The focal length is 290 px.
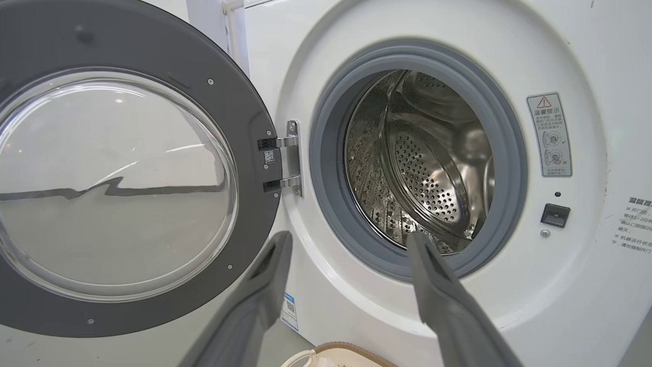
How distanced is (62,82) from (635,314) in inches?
26.43

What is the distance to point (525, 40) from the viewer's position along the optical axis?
28.6 cm

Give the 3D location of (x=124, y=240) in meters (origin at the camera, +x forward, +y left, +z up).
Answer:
(0.416, 0.287, -0.082)

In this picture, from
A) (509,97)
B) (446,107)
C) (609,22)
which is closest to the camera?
(609,22)

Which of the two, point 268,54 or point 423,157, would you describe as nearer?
point 268,54

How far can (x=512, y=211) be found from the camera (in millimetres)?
327

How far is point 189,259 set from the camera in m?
0.479

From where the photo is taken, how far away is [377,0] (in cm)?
38.7

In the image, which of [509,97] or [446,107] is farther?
[446,107]

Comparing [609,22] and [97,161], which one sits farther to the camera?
[97,161]

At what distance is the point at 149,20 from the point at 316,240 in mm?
431

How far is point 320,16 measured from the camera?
43.7cm

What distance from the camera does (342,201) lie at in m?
0.580

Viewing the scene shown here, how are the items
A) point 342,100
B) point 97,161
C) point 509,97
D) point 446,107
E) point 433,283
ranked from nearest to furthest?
1. point 433,283
2. point 509,97
3. point 97,161
4. point 342,100
5. point 446,107

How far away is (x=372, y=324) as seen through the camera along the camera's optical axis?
20.01 inches

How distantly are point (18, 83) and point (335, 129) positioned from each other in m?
0.415

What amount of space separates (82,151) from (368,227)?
18.12 inches

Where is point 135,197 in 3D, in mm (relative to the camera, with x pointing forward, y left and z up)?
(412, 263, -20)

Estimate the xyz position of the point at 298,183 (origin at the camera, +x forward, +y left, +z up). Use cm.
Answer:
(58.3, 5.5, 0.0)

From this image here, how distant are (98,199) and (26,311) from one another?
7.24 inches

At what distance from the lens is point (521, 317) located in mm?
325

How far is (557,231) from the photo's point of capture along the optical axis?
298mm

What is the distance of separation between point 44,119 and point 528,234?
0.579m
